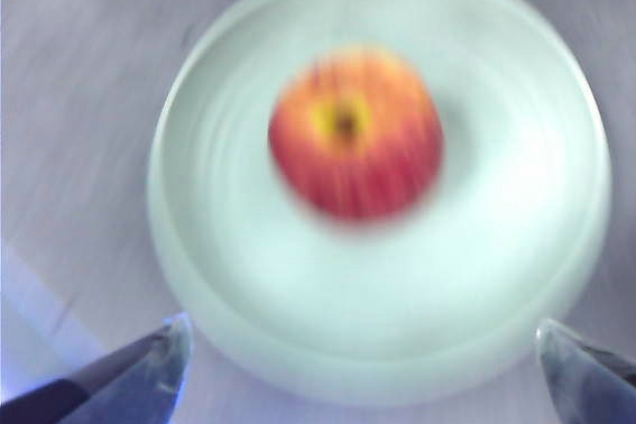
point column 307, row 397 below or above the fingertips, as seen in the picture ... below
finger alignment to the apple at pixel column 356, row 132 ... 0 cm to the left, 4 cm up
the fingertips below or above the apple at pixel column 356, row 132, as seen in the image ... below
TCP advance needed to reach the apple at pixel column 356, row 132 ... 7 cm
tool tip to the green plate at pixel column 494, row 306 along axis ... 9 cm
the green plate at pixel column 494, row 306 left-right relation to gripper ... right
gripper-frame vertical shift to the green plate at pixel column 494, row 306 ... 4 cm down
